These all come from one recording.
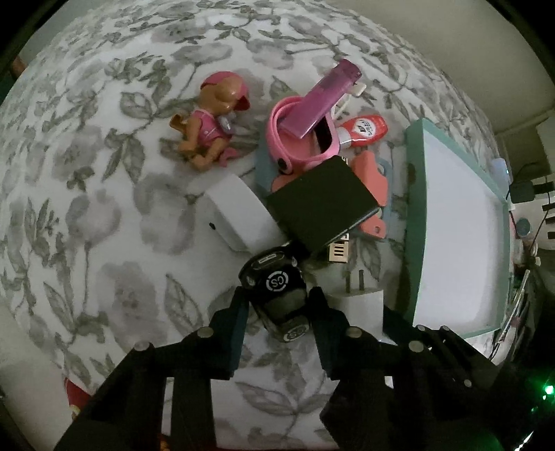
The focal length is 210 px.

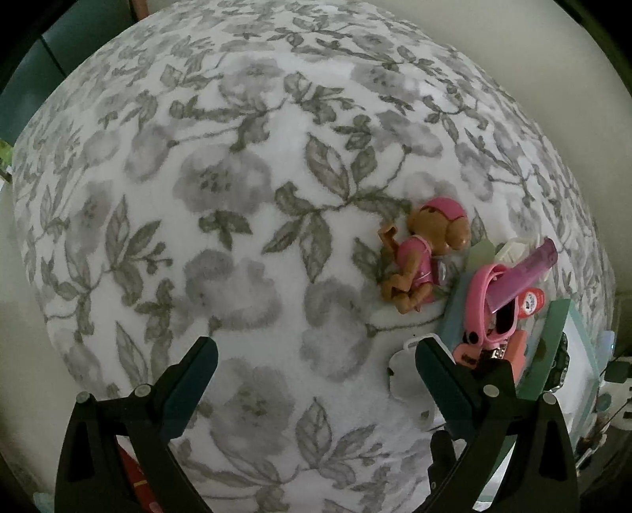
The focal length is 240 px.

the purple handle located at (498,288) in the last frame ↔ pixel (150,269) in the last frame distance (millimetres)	236
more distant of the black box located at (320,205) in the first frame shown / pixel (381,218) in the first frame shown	pixel (381,218) in the first frame shown
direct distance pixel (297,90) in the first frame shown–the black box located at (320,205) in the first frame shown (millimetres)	139
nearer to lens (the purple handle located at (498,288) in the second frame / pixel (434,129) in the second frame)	purple handle located at (498,288) in the second frame
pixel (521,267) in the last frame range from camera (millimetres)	125
